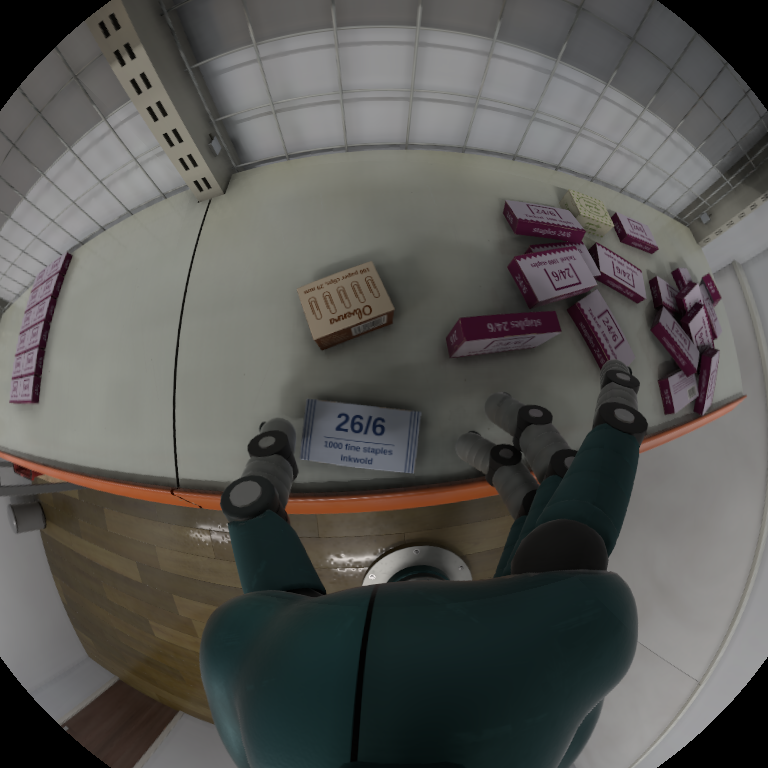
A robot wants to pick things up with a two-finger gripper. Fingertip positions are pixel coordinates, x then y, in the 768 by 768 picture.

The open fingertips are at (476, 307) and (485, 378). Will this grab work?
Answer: Yes

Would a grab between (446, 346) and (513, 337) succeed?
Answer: No

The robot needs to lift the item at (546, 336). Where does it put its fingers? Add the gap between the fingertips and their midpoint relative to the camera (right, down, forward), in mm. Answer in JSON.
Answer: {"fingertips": [[490, 312], [503, 367]], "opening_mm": 37, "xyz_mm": [72, -28, 169]}

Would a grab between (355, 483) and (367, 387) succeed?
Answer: Yes

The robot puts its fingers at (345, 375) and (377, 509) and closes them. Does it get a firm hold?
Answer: No

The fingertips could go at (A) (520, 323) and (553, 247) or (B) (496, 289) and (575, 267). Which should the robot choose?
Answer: B

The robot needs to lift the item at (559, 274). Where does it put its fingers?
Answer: [[520, 243], [577, 327]]

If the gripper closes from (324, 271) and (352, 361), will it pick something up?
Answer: Yes

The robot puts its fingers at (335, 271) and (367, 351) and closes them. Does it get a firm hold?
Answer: Yes

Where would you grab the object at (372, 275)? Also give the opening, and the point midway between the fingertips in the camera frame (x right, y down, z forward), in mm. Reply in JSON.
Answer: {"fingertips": [[300, 331], [397, 299]], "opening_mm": 65, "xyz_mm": [-22, -43, 173]}

